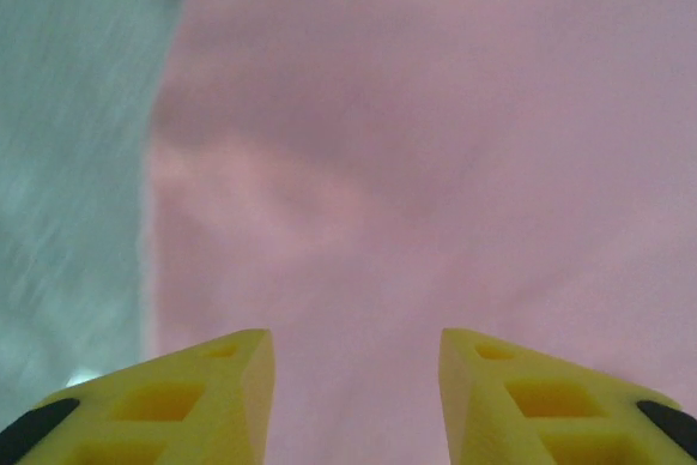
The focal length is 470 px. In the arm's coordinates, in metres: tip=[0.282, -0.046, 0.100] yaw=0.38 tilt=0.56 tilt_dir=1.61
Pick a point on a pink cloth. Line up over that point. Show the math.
Pink cloth: at (443, 108)
Going straight down, the gripper lands at: (310, 291)
Offset right in the picture ≈ 0.051 m
Offset up in the picture ≈ 0.069 m
Picture right, in the arm's axes = (cos(yaw), sin(yaw)) = (cos(0.38), sin(0.38)) = (0.929, 0.371)
Picture up, in the arm's axes = (-sin(yaw), cos(yaw)) = (-0.371, 0.929)
Move = offset right × picture right + offset up × picture up = 0.051 × (0.929, 0.371) + 0.069 × (-0.371, 0.929) = (0.022, 0.083) m
Goal = tip + move = (0.282, -0.046) + (0.022, 0.083) = (0.304, 0.037) m
Length of the move = √(0.022² + 0.083²) = 0.086 m
Already lined up (within 0.02 m)? 0.086 ≥ 0.02, so no
